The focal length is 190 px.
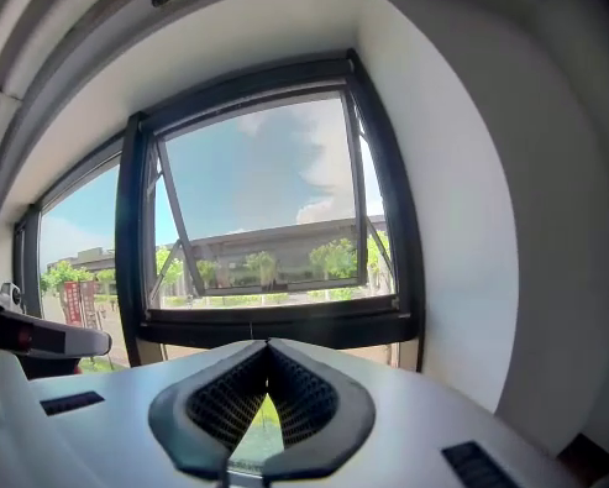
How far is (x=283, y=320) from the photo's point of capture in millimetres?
469

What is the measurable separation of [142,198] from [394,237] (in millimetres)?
821

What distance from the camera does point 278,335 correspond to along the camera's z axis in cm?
45.8

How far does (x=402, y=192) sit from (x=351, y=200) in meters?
0.267

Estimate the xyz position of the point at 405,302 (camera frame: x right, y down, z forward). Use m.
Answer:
(0.262, 0.145, 0.452)

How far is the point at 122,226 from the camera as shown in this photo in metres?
0.462

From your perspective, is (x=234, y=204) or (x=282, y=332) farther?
(x=234, y=204)

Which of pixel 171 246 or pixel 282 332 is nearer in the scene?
pixel 282 332

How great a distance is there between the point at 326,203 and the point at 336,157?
0.577 feet

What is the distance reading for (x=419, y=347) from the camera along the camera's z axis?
42.3 centimetres

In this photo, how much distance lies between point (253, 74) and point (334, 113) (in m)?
0.324

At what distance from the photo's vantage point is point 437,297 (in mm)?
374

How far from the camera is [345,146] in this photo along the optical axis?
0.664 metres

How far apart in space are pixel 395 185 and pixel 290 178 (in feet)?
1.237

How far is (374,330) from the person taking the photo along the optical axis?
45.0 centimetres

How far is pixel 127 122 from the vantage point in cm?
49.9

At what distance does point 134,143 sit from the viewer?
0.491m

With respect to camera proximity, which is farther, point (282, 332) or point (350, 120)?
point (350, 120)

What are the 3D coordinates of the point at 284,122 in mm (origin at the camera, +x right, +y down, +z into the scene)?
(-61, -458, 638)

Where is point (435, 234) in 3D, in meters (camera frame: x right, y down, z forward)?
(0.282, -0.022, 0.374)

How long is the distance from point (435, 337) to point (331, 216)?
51.7cm
